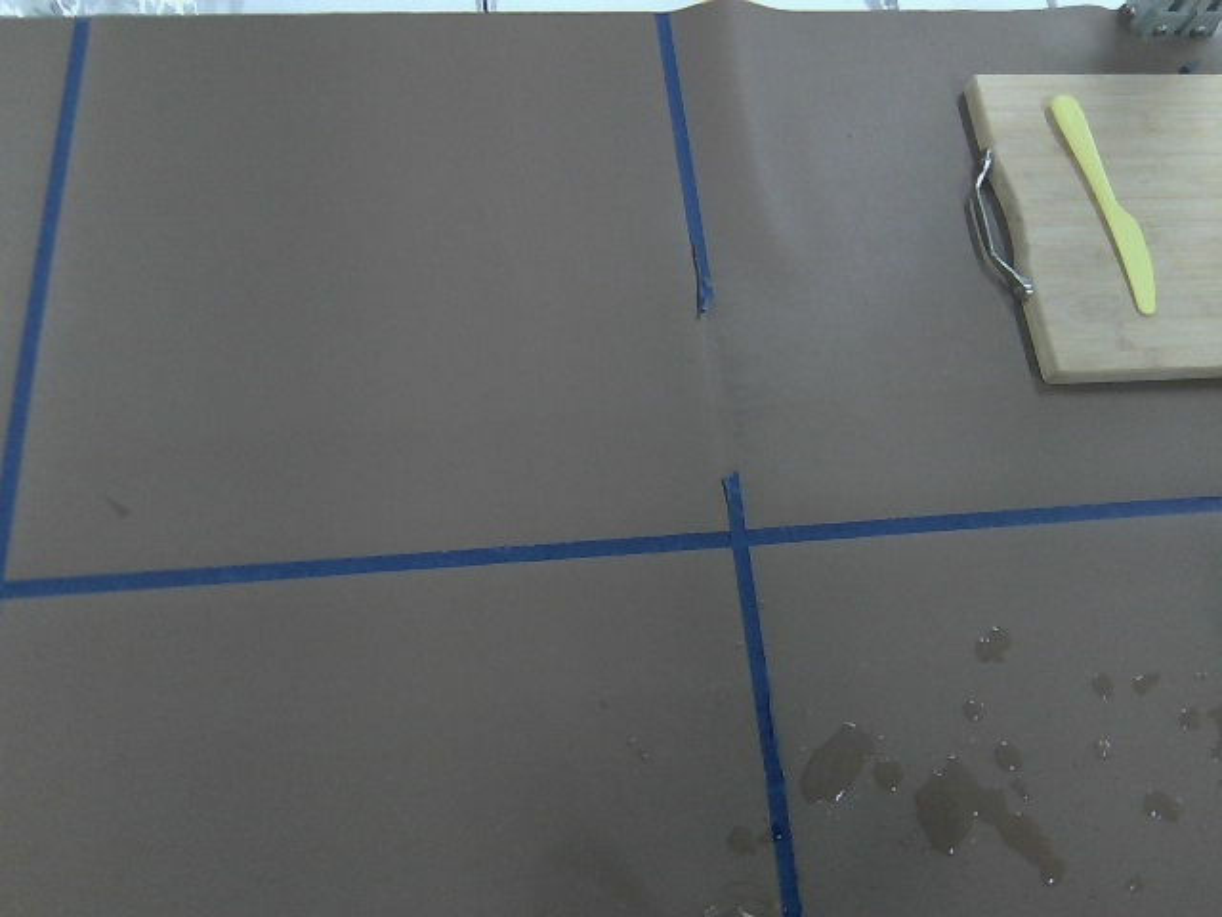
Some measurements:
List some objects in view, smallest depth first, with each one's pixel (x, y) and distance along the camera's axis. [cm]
1. yellow plastic knife: [1135, 256], 58.3 cm
2. wooden cutting board: [1159, 138], 62.5 cm

